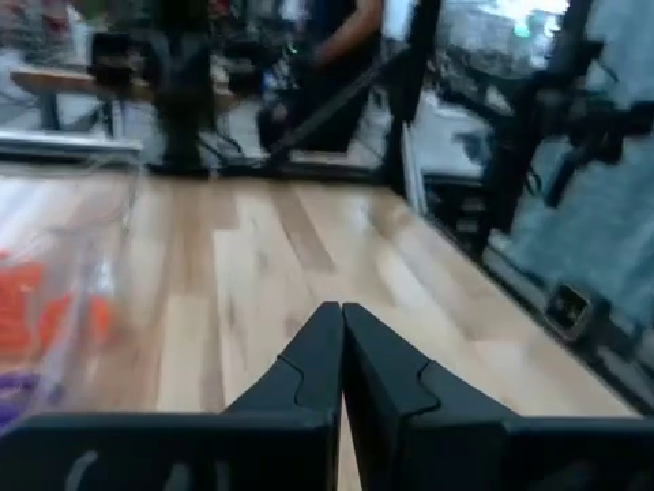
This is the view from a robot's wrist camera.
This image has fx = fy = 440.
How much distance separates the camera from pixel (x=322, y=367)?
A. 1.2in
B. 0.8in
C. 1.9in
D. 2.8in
D
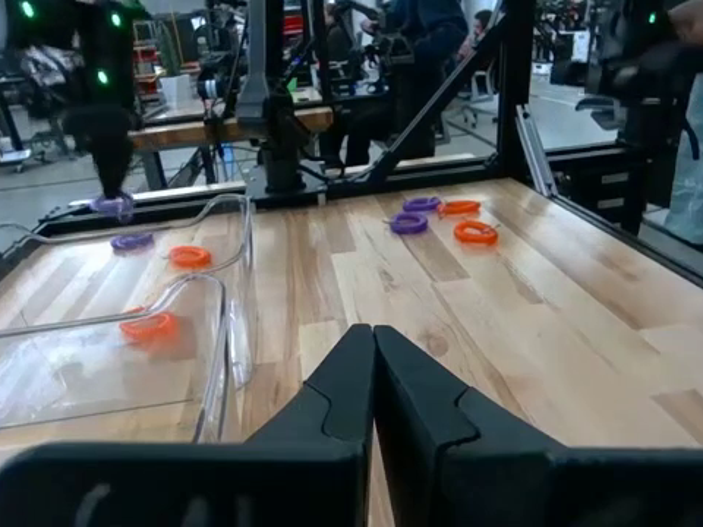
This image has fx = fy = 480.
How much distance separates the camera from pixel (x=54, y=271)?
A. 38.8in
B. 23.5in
B
